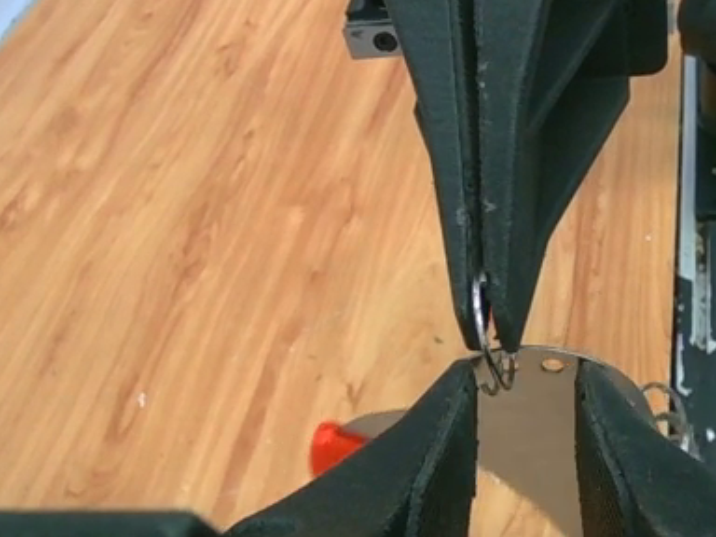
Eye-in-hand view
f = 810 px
Q: Tell me how far into the scene the spot at pixel (621, 206) sits, measured from the camera.
A: Approx. 571 millimetres
Q: How far into the scene is the spot at pixel (407, 506), counting from the camera?
A: Approx. 81 millimetres
Q: Guess how far the spot at pixel (148, 215) is from the lens.
A: Approx. 703 millimetres
